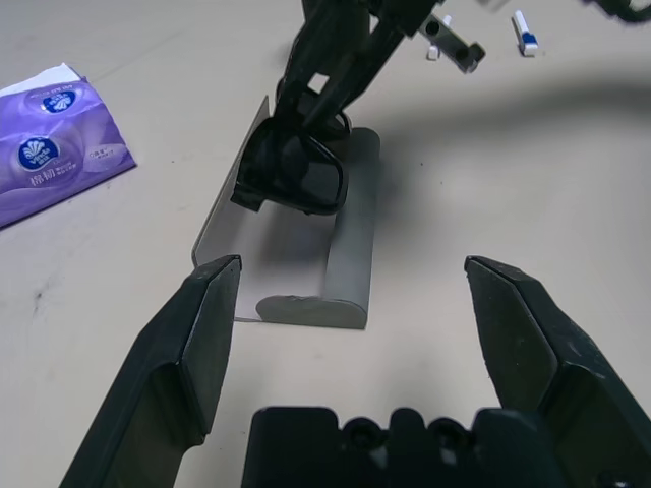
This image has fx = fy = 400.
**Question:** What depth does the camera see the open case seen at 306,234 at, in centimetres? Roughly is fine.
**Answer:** About 25 cm from the camera.

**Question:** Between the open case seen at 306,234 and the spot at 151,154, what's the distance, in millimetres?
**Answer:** I get 185 mm.

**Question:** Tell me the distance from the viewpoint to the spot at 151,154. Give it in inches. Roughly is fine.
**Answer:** That's 14 in.

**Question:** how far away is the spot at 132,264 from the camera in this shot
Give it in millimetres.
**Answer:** Maybe 257 mm.

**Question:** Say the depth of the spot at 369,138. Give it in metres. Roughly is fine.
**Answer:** Depth: 0.28 m.

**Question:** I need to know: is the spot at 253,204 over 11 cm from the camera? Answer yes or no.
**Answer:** Yes

